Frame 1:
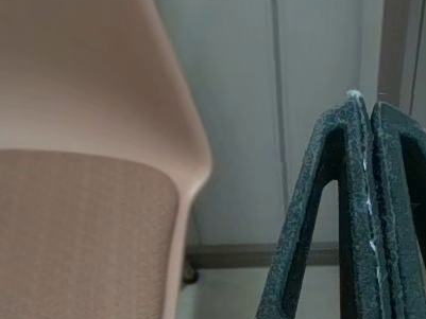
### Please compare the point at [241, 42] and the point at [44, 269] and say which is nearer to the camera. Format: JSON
{"result": "point at [44, 269]"}

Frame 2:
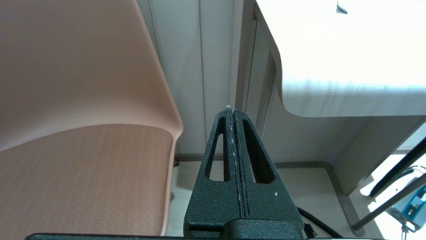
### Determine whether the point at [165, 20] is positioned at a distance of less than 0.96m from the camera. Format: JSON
{"result": true}

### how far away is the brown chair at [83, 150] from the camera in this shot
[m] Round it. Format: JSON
{"result_m": 0.50}

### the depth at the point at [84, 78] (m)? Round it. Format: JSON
{"result_m": 0.49}

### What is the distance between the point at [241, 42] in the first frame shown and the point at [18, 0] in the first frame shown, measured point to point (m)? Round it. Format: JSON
{"result_m": 0.26}

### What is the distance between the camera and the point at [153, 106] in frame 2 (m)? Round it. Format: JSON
{"result_m": 0.54}

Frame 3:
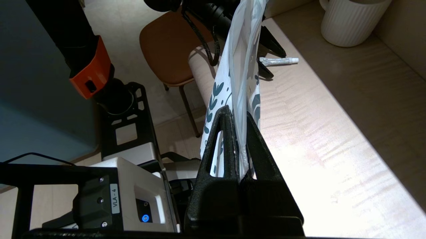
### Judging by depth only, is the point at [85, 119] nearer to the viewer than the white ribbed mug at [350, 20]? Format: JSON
{"result": false}

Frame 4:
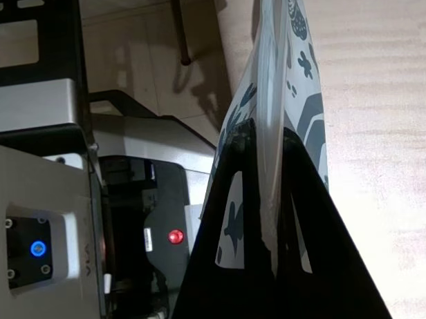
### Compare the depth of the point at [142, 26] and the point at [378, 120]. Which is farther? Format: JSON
{"result": "point at [142, 26]"}

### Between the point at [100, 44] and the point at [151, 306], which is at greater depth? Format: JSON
{"result": "point at [100, 44]"}

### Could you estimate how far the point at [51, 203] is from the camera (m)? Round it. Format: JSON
{"result_m": 0.39}

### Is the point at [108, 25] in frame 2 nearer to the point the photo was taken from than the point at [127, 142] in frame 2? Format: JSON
{"result": true}

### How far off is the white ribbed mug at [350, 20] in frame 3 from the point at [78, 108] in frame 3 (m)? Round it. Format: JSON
{"result_m": 1.16}

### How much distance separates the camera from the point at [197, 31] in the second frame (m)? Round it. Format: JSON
{"result_m": 0.56}

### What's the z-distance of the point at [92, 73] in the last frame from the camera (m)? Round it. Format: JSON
{"result_m": 1.15}

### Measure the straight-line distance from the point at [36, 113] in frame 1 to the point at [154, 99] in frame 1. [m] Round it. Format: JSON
{"result_m": 0.11}

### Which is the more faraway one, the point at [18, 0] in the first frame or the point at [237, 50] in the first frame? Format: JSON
{"result": "point at [237, 50] in the first frame"}

